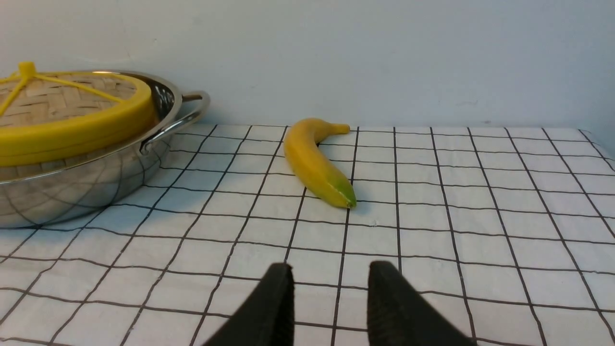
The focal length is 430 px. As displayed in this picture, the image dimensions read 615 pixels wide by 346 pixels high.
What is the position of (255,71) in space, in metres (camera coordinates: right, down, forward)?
(-0.079, -0.143, 0.570)

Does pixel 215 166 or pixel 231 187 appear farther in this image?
pixel 215 166

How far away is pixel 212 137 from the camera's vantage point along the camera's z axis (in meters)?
0.578

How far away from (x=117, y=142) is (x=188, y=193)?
0.087 m

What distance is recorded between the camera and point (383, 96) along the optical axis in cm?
57.9

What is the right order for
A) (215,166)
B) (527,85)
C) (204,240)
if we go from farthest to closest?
(527,85)
(215,166)
(204,240)

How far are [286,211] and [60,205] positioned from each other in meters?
0.207

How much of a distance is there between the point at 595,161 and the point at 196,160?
0.472 meters

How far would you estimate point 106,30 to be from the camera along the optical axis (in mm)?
553

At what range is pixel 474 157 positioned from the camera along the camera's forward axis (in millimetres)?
523

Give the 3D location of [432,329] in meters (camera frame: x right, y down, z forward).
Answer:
(0.022, 0.028, 0.081)

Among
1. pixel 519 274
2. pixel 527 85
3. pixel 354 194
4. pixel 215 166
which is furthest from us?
pixel 527 85

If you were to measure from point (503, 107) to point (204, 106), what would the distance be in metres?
0.383

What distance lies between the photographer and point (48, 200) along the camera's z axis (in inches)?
15.34

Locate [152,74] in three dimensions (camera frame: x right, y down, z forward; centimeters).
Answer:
(-20.8, -13.5, 55.4)

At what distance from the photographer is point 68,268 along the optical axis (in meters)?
0.370

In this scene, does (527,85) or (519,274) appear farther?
(527,85)

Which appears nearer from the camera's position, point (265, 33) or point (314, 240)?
point (314, 240)

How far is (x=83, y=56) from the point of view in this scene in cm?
57.6

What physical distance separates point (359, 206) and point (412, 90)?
21.2cm

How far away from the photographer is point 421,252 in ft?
1.249

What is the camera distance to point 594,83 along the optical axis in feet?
1.813

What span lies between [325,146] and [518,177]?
22.5cm
